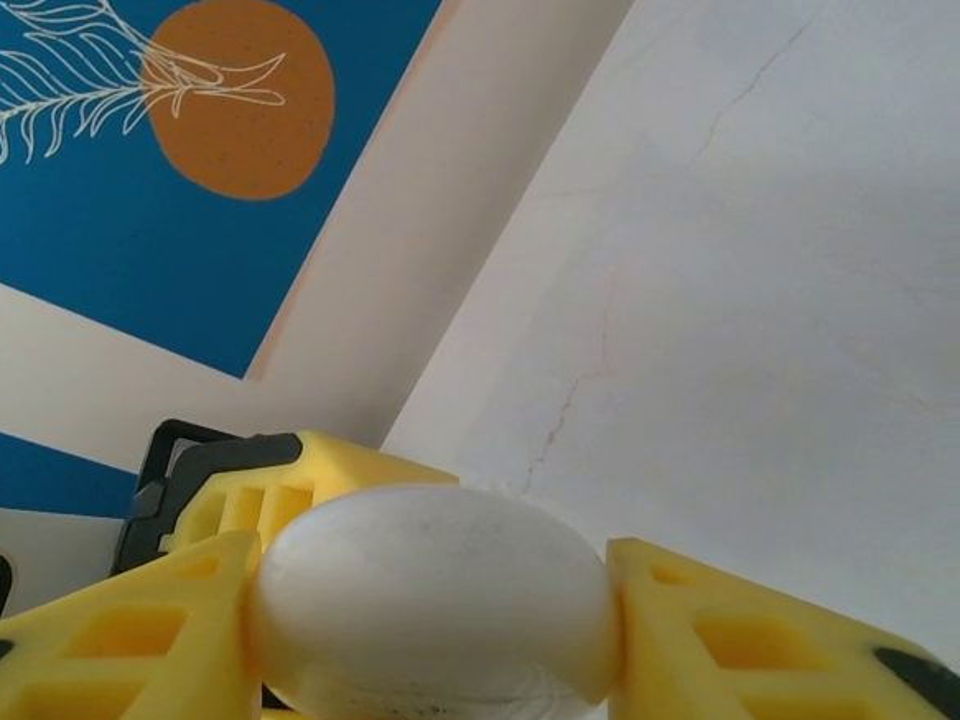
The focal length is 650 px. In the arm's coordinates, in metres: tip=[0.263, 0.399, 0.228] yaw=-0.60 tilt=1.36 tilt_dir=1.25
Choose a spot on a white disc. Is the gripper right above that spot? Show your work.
White disc: at (433, 580)
Spot straight below the gripper: (439, 574)
Gap right in the image ≈ 0.014 m
Gap up in the image ≈ -0.008 m
Image right, in the arm's axes = (cos(yaw), sin(yaw)) = (cos(-0.60), sin(-0.60)) = (0.825, -0.565)
Image up, in the arm's axes = (-sin(yaw), cos(yaw)) = (0.565, 0.825)
Move = gap right × image right + gap up × image up = 0.014 × (0.825, -0.565) + (-0.008) × (0.565, 0.825) = (0.007, -0.015) m
New position = tip + move = (0.263, 0.399) + (0.007, -0.015) = (0.270, 0.384) m
Distance to move = √(0.007² + (-0.015)²) = 0.017 m
Lined up (within 0.02 m)? 0.017 < 0.02, so yes
